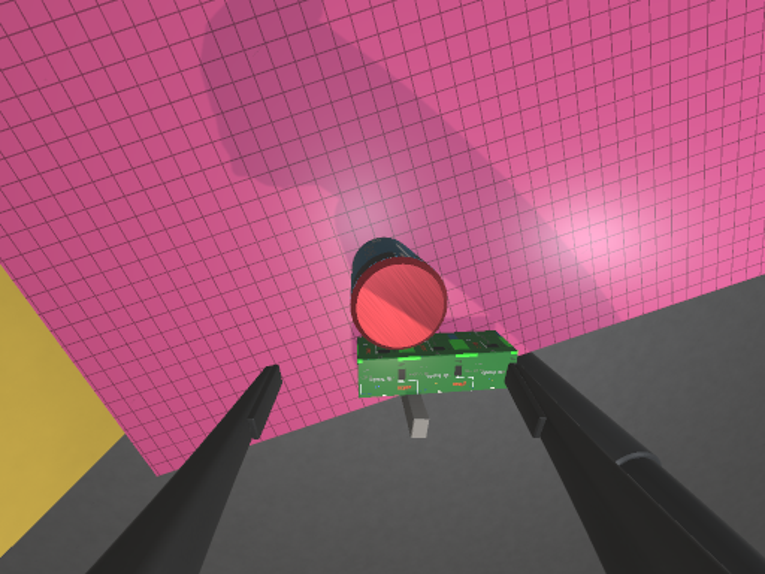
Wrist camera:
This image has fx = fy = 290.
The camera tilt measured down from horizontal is 73°.
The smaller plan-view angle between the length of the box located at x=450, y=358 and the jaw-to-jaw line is 0°.
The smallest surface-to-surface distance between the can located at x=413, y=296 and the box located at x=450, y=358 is 1.8 inches.
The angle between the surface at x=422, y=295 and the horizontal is 0°.
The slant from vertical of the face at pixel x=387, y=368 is 90°.
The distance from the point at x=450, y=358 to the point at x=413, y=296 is 4.9 inches.
